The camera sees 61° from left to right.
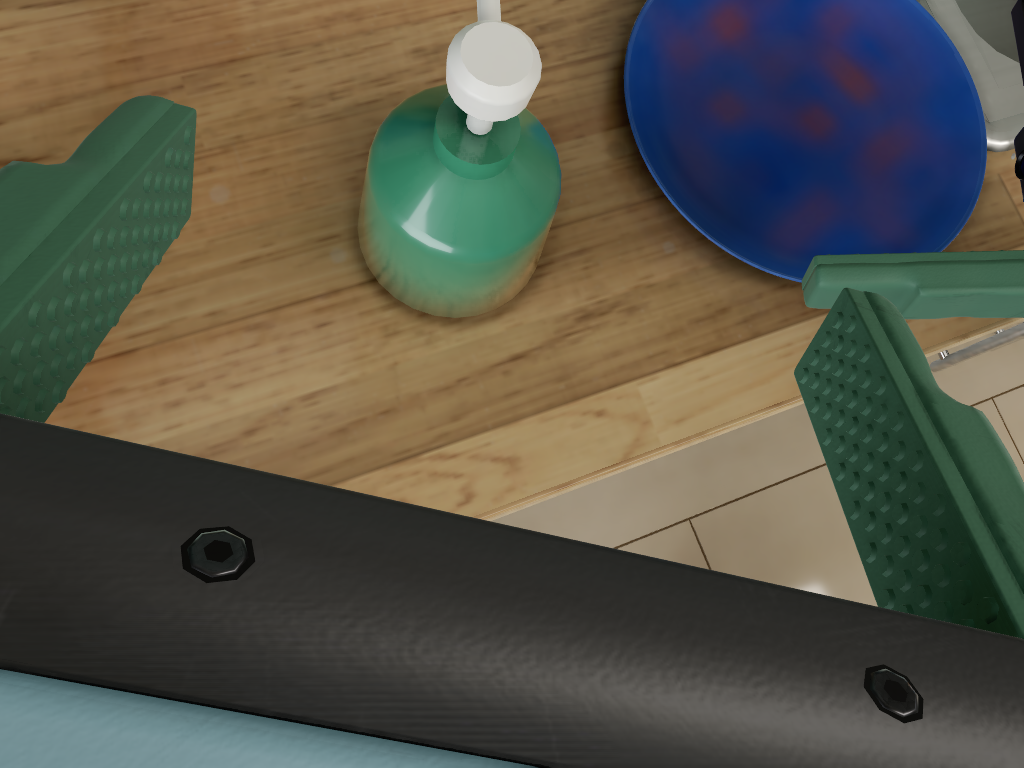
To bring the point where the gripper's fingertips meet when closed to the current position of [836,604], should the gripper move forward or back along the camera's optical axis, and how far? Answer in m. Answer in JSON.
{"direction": "back", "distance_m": 0.079}

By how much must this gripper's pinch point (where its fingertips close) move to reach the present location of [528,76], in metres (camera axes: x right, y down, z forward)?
(0.004, -0.077, 0.134)

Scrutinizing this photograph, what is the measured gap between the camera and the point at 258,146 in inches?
16.26

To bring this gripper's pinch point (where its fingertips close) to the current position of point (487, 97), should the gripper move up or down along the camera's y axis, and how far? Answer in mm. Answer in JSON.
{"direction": "up", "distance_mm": 70}

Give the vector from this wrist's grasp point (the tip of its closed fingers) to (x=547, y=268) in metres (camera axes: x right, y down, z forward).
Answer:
(0.016, -0.033, 0.272)

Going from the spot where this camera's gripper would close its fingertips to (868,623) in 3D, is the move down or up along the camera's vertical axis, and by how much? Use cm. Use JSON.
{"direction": "down", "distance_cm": 4.2}

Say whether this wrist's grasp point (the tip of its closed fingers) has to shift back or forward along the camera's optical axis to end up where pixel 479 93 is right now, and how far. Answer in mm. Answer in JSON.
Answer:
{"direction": "forward", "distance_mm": 132}

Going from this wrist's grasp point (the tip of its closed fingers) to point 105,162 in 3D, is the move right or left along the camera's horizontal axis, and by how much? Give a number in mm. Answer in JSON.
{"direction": "left", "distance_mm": 56}

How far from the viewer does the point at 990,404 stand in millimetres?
1501

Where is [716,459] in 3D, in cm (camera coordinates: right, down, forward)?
(32.4, 12.0, 138.9)

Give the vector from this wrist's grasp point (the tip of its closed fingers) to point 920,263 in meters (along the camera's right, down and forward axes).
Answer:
(0.121, -0.013, 0.111)

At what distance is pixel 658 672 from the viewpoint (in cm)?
6.1

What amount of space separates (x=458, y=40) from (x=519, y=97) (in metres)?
0.027

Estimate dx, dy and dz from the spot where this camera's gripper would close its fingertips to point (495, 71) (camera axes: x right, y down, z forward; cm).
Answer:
(-0.7, -7.8, 13.2)

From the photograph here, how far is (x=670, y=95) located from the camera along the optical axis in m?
0.449

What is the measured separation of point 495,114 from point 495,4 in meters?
0.040

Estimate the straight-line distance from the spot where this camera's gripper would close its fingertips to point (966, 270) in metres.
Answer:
0.173

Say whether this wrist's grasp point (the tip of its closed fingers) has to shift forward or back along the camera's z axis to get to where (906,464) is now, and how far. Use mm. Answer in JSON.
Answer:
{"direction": "back", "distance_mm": 28}

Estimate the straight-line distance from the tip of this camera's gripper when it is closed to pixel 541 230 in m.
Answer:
0.211

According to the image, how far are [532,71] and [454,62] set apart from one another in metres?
0.026
